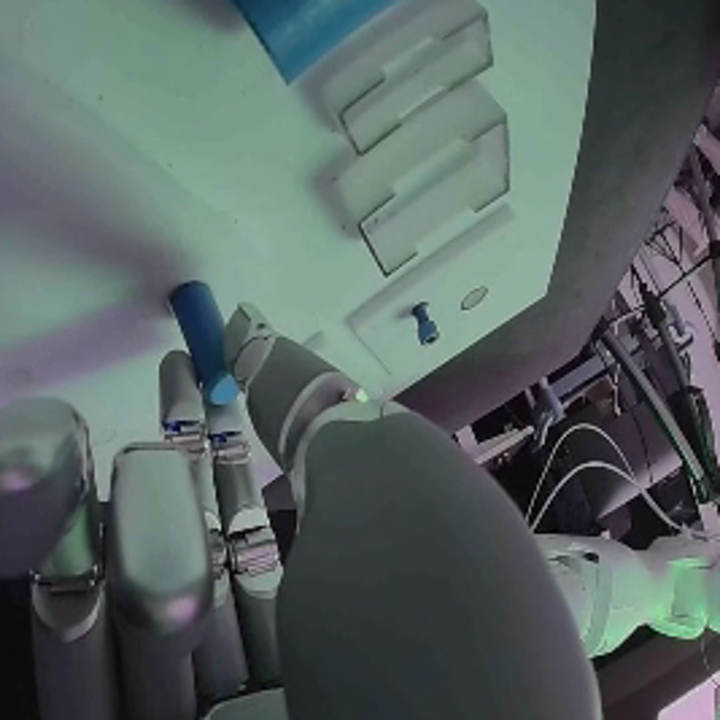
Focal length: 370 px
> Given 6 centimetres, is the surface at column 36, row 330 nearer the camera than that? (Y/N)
N.
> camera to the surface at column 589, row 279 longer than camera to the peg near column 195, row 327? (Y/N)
Y.
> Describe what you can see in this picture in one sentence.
A grey robotic hand holds a blue cylinder near its fingertips over a pale tabletop with clear holders and a small blue piece on it, with cables and equipment in the background.
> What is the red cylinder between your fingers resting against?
The cylinder is blue, not red.
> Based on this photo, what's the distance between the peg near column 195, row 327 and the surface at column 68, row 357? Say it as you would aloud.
Seven centimetres.
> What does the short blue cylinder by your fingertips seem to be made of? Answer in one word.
Plastic
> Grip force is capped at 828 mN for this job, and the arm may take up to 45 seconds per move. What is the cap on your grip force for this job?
828 mN
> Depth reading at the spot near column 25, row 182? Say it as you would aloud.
Eight centimetres.
